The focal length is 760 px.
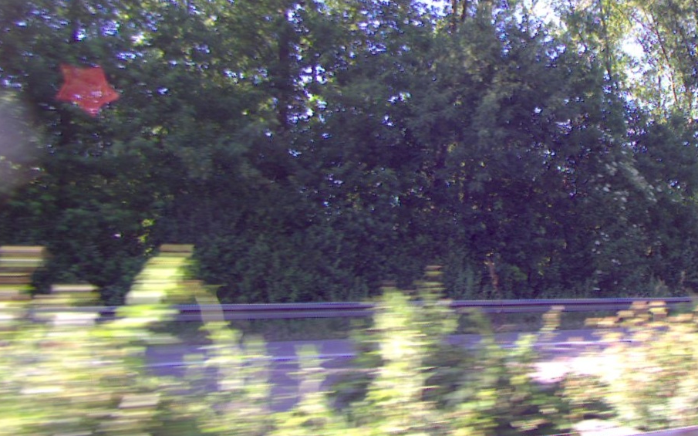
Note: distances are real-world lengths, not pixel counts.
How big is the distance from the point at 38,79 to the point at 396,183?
8541 mm

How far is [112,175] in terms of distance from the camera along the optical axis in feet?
62.7

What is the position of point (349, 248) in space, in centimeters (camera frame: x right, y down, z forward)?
(7, 77, 1988)

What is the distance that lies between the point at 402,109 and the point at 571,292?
699 cm

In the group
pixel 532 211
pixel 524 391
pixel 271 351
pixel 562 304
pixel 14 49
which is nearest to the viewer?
pixel 524 391

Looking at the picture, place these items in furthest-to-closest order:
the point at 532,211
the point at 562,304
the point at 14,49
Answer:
the point at 532,211, the point at 562,304, the point at 14,49

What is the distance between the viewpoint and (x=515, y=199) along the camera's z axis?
1001 inches

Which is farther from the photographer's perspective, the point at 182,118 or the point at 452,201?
the point at 452,201

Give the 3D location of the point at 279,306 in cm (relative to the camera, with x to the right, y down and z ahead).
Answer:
(-145, 185, 1689)

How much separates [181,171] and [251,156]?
2780 millimetres

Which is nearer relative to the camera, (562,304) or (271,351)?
(271,351)

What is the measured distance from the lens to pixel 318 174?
2114cm

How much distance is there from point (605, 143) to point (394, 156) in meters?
7.24

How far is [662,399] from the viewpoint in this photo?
319 cm

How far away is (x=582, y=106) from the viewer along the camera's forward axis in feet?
81.6

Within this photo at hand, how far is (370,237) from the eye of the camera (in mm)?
20337

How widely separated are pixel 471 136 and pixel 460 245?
2.98m

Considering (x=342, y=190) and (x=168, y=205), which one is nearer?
(x=168, y=205)

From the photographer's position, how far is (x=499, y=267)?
21402 mm

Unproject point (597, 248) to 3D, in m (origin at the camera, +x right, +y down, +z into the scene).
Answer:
(7.63, 0.89, 22.55)

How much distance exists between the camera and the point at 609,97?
2742 cm

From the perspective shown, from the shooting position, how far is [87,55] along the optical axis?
19.8 meters

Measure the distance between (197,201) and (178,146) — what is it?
1.77 m
